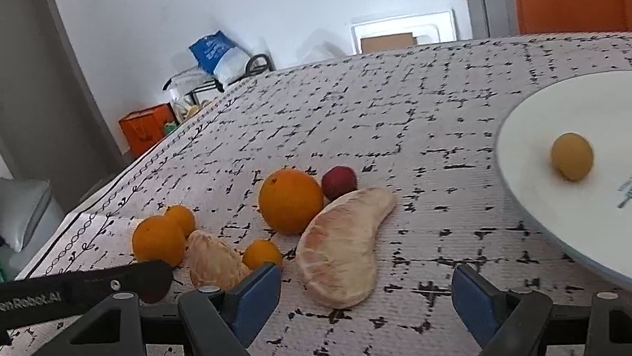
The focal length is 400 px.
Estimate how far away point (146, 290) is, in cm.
16.1
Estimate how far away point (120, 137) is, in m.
2.400
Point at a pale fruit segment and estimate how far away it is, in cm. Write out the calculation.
Location: (336, 260)
Opposite edges: (303, 233), (373, 251)
Size in the image = √((373 - 303)² + (251 - 233)²) = 72 px
Actual size ≈ 3.8 cm
Depth = focal length · actual size / size in the image = 400 · 3.8 / 72 = 21.1 cm
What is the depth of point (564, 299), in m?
0.153
